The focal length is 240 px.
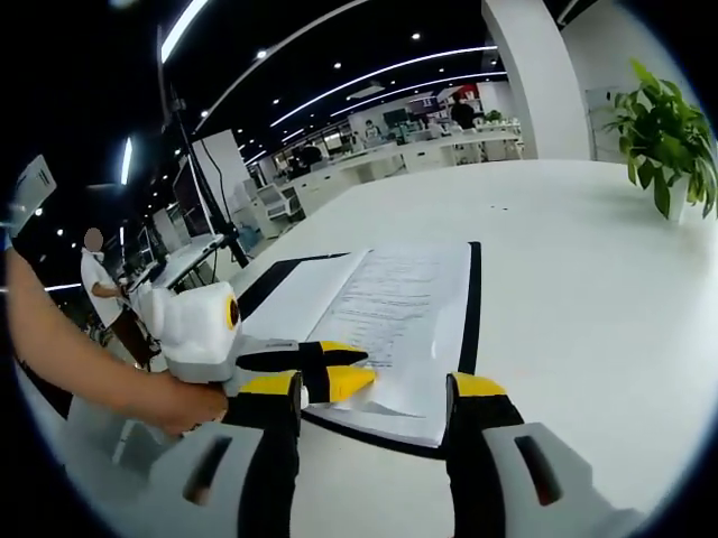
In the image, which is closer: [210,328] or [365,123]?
[210,328]

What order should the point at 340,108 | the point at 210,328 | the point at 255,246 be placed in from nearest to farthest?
the point at 210,328, the point at 255,246, the point at 340,108

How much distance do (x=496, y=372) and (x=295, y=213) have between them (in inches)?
132.94

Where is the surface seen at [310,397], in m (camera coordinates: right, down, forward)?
(-0.047, 0.100, 0.169)

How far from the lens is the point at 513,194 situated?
0.479 meters

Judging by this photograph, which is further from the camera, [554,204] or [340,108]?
[340,108]

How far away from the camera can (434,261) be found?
0.340 m

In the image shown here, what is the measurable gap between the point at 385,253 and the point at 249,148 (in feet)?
19.591

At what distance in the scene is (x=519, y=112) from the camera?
184.4cm

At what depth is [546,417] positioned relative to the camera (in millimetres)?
119

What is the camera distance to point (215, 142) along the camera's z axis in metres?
3.387

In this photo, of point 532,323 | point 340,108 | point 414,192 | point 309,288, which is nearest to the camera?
point 532,323

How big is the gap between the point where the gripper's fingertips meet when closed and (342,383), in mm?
67

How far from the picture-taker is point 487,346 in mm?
201

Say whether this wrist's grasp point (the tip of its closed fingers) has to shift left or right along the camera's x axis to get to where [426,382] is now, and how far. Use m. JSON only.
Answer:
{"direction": "right", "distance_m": 0.046}

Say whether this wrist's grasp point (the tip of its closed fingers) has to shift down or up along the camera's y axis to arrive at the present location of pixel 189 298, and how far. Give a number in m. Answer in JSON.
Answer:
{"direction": "up", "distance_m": 0.043}

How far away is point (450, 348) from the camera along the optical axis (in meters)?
0.207

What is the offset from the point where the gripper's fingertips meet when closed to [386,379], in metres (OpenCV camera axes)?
(0.013, 0.034, 0.073)

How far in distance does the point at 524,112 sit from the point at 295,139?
17.167 feet

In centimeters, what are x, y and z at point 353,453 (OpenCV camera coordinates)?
(-1.2, 14.9, 15.5)

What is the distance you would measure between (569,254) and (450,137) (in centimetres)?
302.3

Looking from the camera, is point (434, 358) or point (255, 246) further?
point (255, 246)

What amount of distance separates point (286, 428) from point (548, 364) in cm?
21.1

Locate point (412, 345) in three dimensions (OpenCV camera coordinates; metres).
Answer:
(0.044, 0.071, 0.224)

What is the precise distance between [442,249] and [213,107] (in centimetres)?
422.9

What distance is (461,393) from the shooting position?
0.276 feet

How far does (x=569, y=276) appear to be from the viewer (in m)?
0.221
